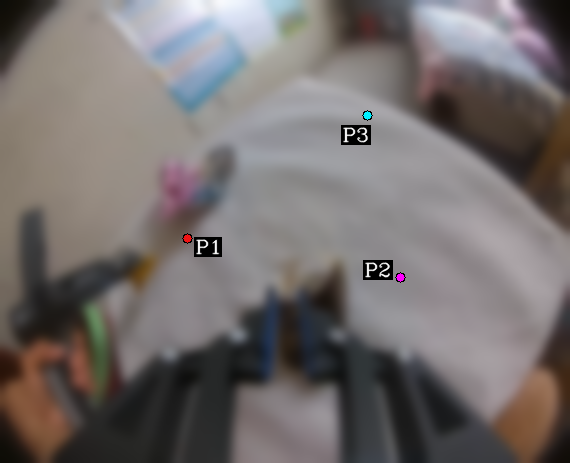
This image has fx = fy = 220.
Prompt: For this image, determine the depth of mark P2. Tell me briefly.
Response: Looking through the camera, mark P2 is about 16.1 cm away.

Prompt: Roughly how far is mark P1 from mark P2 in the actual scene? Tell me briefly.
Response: distance from mark P1 to mark P2 is roughly 24.7 cm

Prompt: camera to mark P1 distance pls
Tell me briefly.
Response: The distance between the lens and mark P1 is 26.4 cm.

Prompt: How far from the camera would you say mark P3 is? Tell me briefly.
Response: Looking through the camera, mark P3 is about 24.8 cm away.

